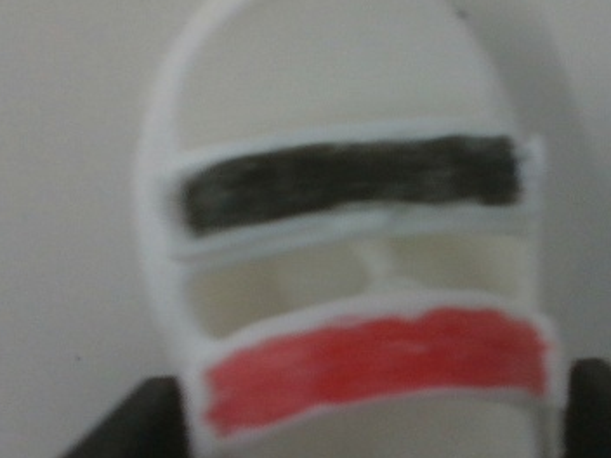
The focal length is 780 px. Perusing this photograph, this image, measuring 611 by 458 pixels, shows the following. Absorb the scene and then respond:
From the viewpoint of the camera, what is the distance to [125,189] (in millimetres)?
121

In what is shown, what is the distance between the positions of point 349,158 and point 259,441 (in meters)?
0.04

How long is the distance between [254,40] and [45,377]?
0.06 meters

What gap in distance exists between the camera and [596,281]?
133mm

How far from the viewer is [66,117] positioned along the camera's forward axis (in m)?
0.12

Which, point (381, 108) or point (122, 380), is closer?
point (381, 108)

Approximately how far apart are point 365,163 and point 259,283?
19 mm

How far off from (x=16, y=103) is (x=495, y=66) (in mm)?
72

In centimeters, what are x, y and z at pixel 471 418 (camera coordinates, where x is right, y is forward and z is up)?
(1.9, 9.1, -2.2)

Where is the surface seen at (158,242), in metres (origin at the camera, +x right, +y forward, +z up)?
(-0.019, 0.101, -0.002)

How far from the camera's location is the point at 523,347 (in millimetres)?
95

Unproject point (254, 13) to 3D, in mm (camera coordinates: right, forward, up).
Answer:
(-7, 103, 28)

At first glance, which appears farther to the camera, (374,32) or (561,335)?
(561,335)

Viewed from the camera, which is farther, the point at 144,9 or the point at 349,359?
the point at 144,9

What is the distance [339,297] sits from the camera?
9.5 cm

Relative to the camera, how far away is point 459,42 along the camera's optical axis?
0.343 feet

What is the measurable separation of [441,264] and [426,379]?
1.5 cm

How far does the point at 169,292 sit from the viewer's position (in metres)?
0.10

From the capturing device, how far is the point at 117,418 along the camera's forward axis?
0.10 m

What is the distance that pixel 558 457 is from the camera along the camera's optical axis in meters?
0.12
